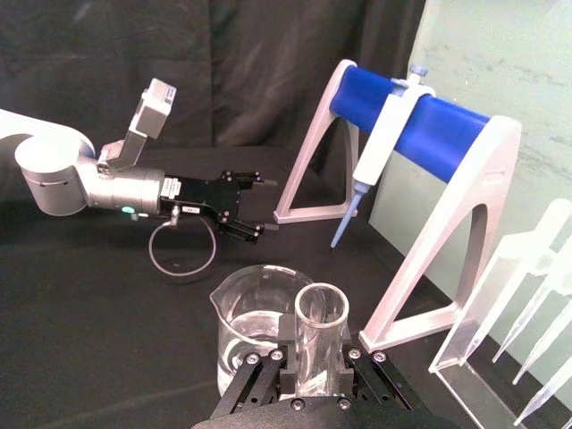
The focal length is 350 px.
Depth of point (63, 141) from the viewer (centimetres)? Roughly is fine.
Point (63, 141) sits about 40 cm away.
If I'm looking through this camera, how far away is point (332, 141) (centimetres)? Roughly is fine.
About 96 cm.
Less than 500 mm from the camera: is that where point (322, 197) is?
no
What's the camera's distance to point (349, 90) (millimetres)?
The camera is 502 mm from point (349, 90).
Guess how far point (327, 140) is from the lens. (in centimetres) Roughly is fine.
It's about 95 cm away.
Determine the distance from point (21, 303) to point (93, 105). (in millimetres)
The distance is about 473 mm.
